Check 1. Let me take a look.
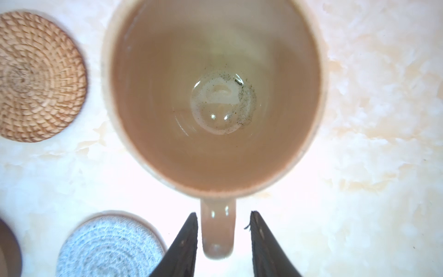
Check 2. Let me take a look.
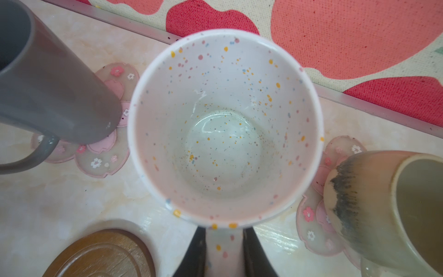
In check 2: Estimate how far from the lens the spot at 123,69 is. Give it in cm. roughly 23.2 cm
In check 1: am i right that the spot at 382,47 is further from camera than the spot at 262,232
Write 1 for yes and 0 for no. 1
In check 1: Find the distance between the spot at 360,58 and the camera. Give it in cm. roughly 14.7 cm
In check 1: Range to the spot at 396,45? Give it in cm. roughly 14.7 cm
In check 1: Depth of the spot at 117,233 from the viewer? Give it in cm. roughly 15.2 cm
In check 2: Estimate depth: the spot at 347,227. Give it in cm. roughly 14.3 cm
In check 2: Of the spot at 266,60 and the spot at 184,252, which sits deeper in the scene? the spot at 184,252
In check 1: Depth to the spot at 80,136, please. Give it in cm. roughly 15.0 cm
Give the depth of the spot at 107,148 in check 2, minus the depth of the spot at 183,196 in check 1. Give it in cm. 4.2 cm
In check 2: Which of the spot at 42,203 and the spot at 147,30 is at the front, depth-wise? the spot at 42,203
